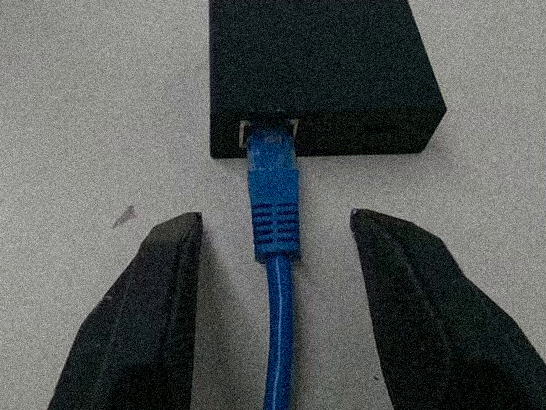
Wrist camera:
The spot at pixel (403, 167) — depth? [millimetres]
120 millimeters.
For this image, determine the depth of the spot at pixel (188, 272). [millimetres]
77 millimeters.
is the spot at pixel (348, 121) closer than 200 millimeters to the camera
Yes.
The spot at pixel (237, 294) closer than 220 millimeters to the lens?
Yes.
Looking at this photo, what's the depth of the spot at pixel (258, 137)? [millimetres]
107 millimeters.
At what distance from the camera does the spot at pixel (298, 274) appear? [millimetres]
104 millimeters.
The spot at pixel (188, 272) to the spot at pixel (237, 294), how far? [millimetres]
26 millimeters.
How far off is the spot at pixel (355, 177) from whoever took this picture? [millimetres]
118 millimeters.
